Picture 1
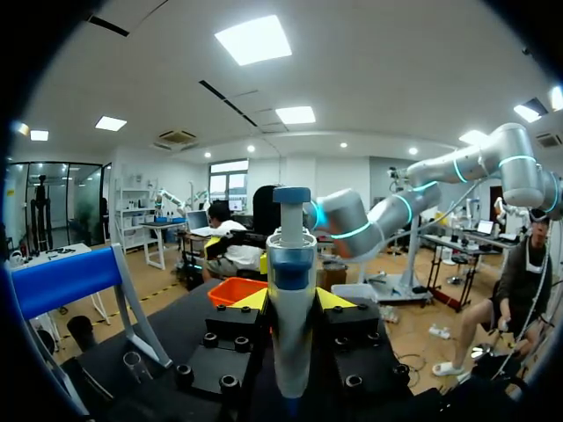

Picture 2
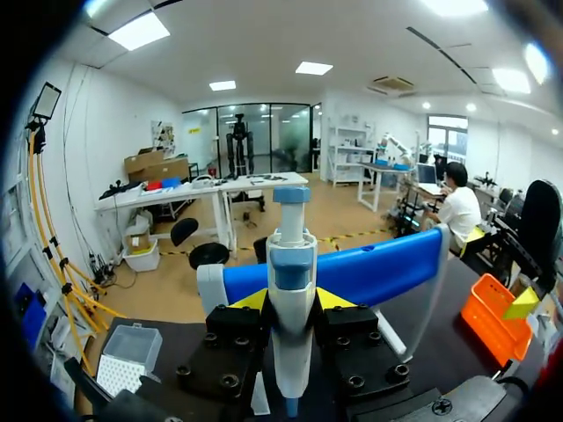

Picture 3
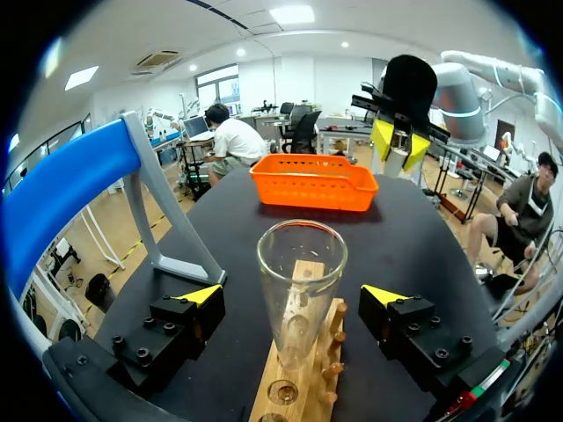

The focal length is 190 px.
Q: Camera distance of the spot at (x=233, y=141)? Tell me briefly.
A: 154 cm, roughly.
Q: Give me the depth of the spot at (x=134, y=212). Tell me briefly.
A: 21 cm.
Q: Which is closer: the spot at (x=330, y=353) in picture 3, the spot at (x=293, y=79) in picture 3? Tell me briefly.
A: Should be the spot at (x=330, y=353) in picture 3.
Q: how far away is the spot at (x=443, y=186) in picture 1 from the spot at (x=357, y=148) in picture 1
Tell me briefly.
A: 315 cm or so.
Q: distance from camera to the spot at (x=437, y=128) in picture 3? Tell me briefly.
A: About 16 cm from the camera.
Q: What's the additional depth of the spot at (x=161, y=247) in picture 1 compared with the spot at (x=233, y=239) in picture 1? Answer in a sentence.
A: I'd say 221 cm.
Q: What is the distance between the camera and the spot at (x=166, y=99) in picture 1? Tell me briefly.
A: About 179 cm from the camera.
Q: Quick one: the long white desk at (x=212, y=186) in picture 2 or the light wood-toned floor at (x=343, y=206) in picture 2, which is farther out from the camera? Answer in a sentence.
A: The light wood-toned floor is the farther one.
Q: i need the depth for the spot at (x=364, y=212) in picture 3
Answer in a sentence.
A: That's 42 cm.
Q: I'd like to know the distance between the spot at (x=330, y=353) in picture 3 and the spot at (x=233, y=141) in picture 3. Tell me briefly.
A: Straight line: 171 cm.
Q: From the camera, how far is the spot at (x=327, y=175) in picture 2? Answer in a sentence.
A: I'd say 479 cm.
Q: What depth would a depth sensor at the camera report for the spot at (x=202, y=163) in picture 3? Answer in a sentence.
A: It's about 233 cm away.
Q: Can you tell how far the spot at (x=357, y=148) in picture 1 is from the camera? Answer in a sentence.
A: The depth is 433 cm.
